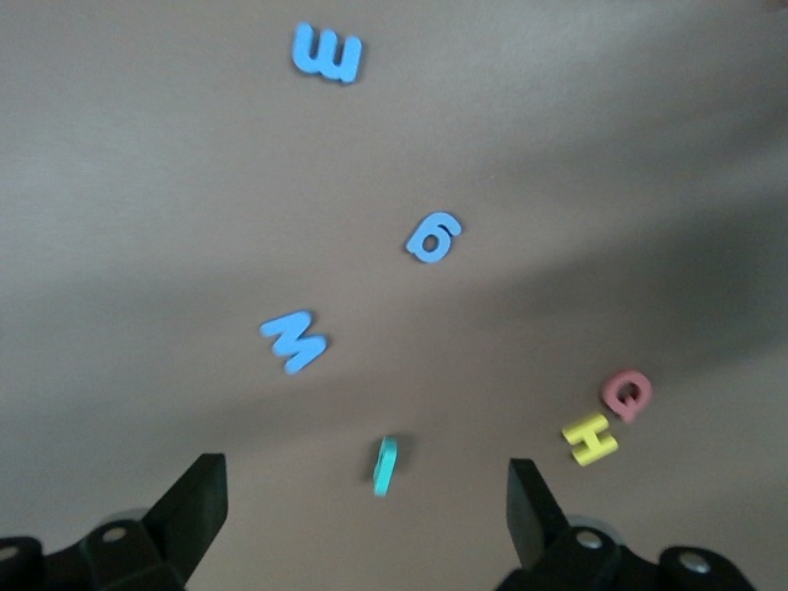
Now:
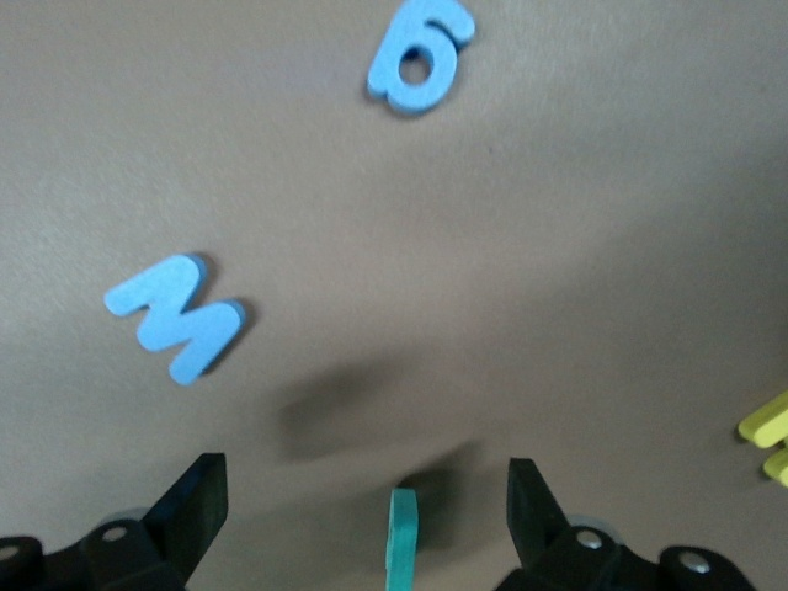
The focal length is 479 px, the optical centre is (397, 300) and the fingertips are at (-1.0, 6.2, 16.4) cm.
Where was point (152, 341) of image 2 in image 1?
[279, 351]
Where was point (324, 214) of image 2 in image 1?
[375, 301]
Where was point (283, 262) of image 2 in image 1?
[350, 320]
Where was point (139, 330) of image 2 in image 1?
[273, 345]
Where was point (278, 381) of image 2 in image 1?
[337, 376]
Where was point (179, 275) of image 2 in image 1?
[299, 320]
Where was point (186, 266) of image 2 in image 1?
[304, 317]
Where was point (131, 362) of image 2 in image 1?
[264, 359]
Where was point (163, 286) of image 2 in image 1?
[290, 325]
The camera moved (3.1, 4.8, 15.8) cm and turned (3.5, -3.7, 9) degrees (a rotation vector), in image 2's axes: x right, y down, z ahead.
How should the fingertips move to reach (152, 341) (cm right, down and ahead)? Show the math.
Same point in image 1: (279, 351)
Lens distortion: small
Without the rotation = (279, 351) rotated by (-3.5, 3.7, -9) degrees = (322, 395)
Disparity in x = 322 − 152 = 170 px
Pixels from centre = 322 − 397 = -75 px
Depth = (focal length × move right − pixels from centre × move ahead) ÷ disparity = (479 × 3.1 − (-75) × 15.8) ÷ 170 = (1484.9 − (-1185)) ÷ 170 = 2669.9 ÷ 170 = 15.7 cm
Right of the camera = (x − centre x) × depth ÷ focal length = (152 − 397) × 15.7 ÷ 479 = -8.0 cm
Down from the camera = (y − centre y) × depth ÷ focal length = (341 − 300) × 15.7 ÷ 479 = 1.3 cm
Offset = (right, down, depth) − fingertips = (-8.0, 1.3, 15.7) − (-1.0, 6.2, 16.4) = (-7.0, -4.9, -0.7) cm
If I closed now, would that point be between the fingertips? no
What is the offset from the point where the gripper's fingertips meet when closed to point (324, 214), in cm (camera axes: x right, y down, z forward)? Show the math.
Same point in image 1: (375, 301)
Lens distortion: small
Without the rotation = (375, 301) rotated by (-3.5, 3.7, -9) degrees = (409, 331)
Disparity in y = 331 − 214 = 117 px
Pixels from centre = 331 − 300 = 31 px
Depth = (focal length × move down − pixels from centre × move ahead) ÷ disparity = (479 × 4.8 − 31 × 15.8) ÷ 117 = (2299.2 − 489.8) ÷ 117 = 1809.4 ÷ 117 = 15.5 cm
Right of the camera = (x − centre x) × depth ÷ focal length = (324 − 397) × 15.5 ÷ 479 = -2.4 cm
Down from the camera = (y − centre y) × depth ÷ focal length = (214 − 300) × 15.5 ÷ 479 = -2.8 cm
Offset = (right, down, depth) − fingertips = (-2.4, -2.8, 15.5) − (-1.0, 6.2, 16.4) = (-1.4, -9.0, -0.9) cm
If I closed now, would that point be between the fingertips? no
